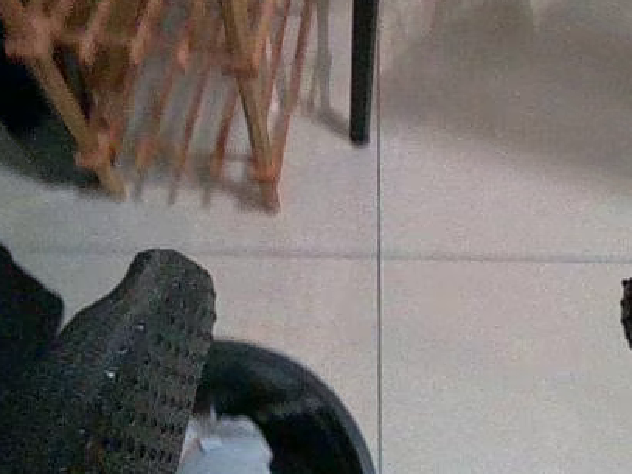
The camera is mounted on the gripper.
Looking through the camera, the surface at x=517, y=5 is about 89.3 cm away.
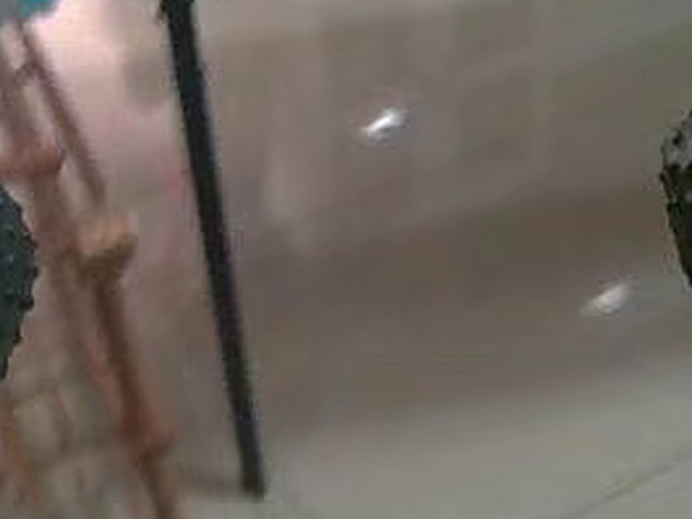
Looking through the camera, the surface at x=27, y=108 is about 82.8 cm away.
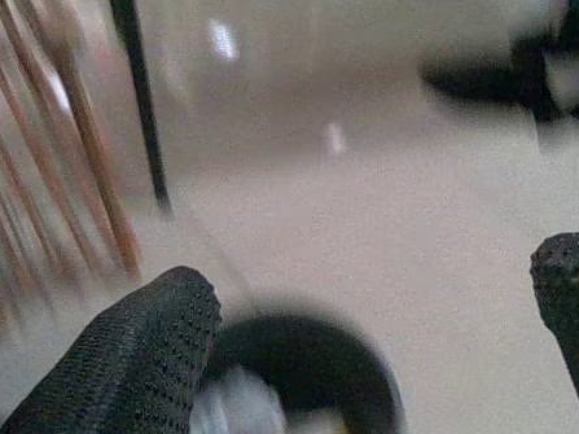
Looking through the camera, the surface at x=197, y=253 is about 83.4 cm away.
